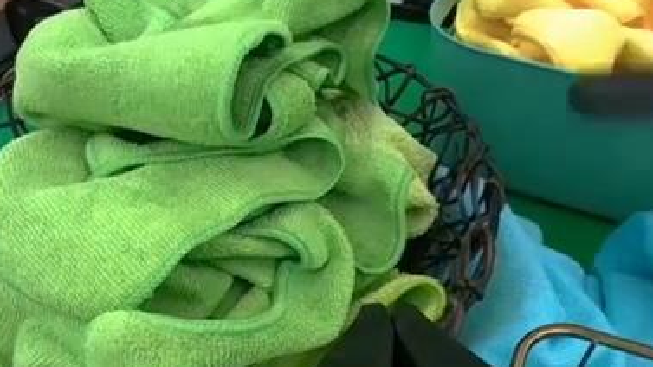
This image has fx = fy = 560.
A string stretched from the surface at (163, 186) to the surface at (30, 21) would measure 19.5 in.
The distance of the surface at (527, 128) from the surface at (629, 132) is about 2.5 in.
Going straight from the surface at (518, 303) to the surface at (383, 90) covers 6.6 in.
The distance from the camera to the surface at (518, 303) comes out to 10.9 in.
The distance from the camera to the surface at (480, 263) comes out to 10.3 in.
